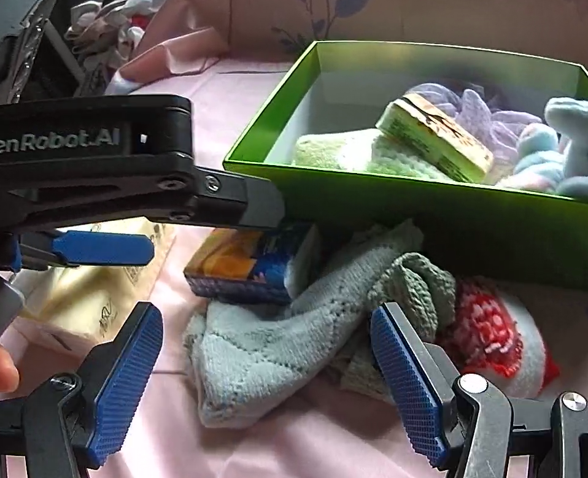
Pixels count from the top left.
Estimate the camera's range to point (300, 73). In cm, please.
around 30.4 cm
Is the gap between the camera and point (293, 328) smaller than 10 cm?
no
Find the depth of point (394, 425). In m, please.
around 0.165 m
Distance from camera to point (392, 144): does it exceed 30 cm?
no
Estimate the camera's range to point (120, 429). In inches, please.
around 3.1 in
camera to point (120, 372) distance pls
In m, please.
around 0.083 m
